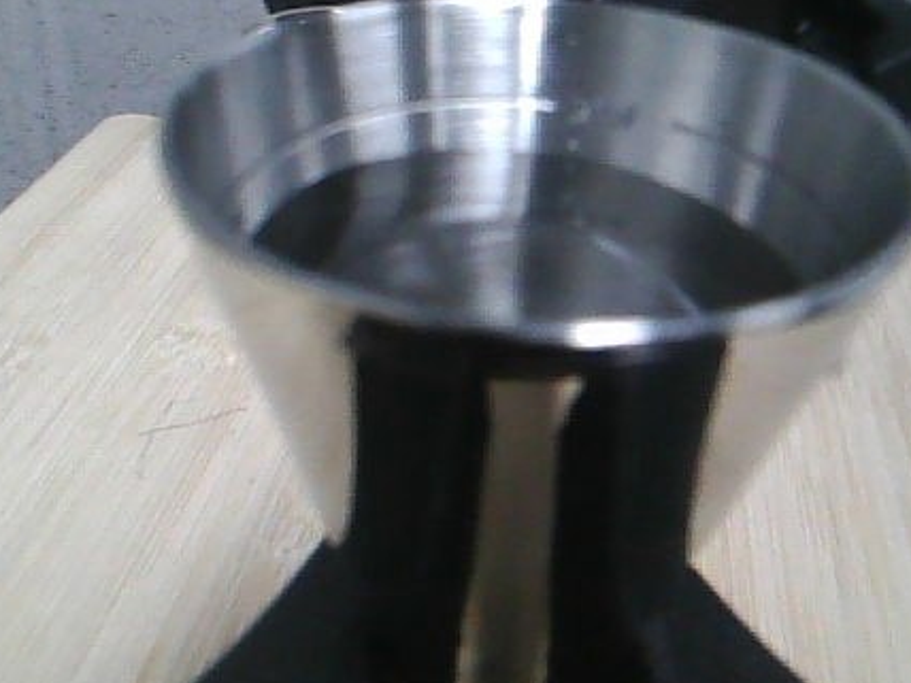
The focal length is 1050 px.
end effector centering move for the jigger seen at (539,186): Right by 0.4 cm / up by 4.6 cm
